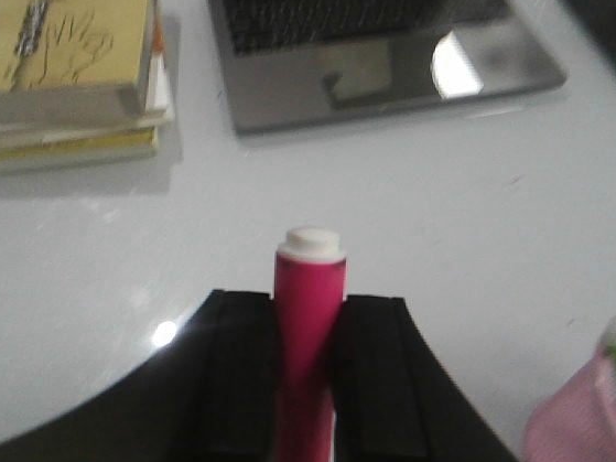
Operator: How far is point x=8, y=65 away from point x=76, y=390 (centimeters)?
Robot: Approximately 23.4 cm.
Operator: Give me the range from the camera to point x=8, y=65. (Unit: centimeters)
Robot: Approximately 38.5 cm.
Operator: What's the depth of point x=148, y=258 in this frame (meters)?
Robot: Approximately 0.374 m.
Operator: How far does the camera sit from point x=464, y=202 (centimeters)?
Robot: Approximately 41.3 cm.
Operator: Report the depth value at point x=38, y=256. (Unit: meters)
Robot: Approximately 0.372 m.
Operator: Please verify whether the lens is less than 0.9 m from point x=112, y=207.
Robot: Yes.
